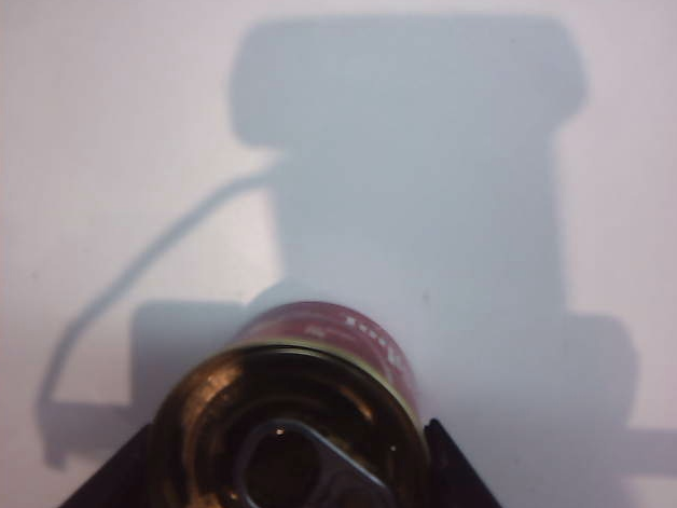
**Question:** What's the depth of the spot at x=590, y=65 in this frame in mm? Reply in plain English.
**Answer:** That's 114 mm.

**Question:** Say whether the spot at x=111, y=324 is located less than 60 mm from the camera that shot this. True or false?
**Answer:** False.

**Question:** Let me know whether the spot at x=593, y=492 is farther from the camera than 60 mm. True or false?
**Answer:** True.

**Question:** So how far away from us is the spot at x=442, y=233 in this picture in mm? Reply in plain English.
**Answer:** Maybe 123 mm.

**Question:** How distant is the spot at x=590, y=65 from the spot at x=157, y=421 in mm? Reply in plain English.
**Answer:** It comes to 121 mm.

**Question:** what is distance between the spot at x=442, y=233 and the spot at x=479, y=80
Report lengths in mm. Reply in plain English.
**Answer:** The distance is about 37 mm.

